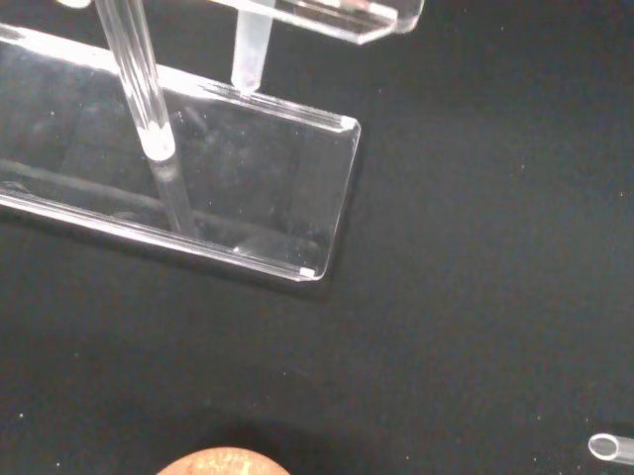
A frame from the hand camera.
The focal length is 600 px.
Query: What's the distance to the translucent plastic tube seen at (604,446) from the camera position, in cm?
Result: It's 28.8 cm away.
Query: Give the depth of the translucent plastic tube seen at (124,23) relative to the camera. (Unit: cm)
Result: 21.8 cm.
